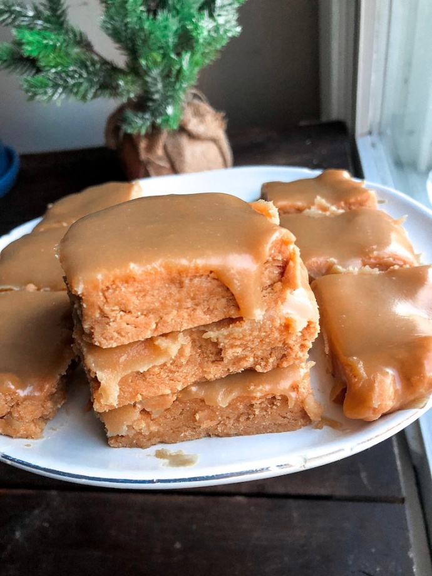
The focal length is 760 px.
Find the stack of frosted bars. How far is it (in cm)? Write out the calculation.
Position in the image: (191, 319)
Opposite edges: (99, 212), (287, 430)
Apparent size = √((287 − 99)² + (430 − 212)²) = 288 px
True size ≈ 8.5 cm
Depth = focal length × true size ÷ apparent size = 760 × 8.5 ÷ 288 = 22.4 cm
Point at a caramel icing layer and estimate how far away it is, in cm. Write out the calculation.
Position in the image: (174, 244)
Opposite edges: (62, 242), (291, 242)
Apparent size = 291 − 62 = 229 px
True size ≈ 6.5 cm
Depth = focal length × true size ÷ apparent size = 760 × 6.5 ÷ 229 = 21.6 cm
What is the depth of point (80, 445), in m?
0.245
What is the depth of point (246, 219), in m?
0.224
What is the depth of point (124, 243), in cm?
21.7
